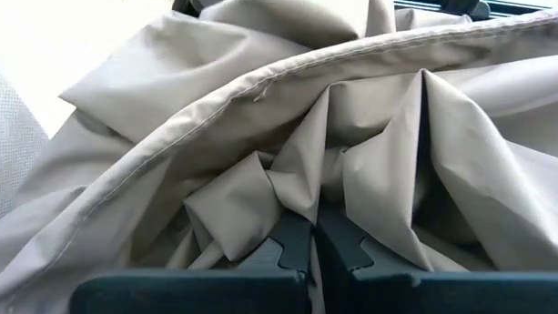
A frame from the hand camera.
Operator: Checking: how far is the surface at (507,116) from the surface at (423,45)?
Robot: Estimated: 3.7 cm.
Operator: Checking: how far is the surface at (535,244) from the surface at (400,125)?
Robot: Estimated: 4.3 cm.
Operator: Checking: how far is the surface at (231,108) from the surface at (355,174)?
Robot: Estimated: 4.6 cm.
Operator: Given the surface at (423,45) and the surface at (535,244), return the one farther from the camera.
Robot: It would be the surface at (423,45).
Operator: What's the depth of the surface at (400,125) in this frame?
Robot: Roughly 8.5 cm from the viewpoint.
